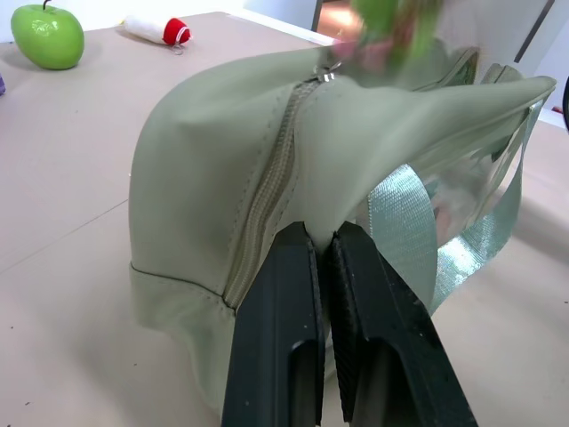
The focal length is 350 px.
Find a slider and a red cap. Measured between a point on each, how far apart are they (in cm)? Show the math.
Slider: at (329, 75), depth ~ 11.8 cm
Red cap: at (174, 32), depth ~ 53.7 cm
Difference across the image ~ 29.7 cm
Depth difference = 53.7 - 11.8 = 41.9 cm
Straight-line distance = sqrt(difference across the image**2 + depth difference**2) = sqrt(29.7**2 + 41.9**2) = 51.4 cm
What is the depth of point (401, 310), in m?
0.063
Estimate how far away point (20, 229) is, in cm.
24.6
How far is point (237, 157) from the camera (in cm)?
11.0
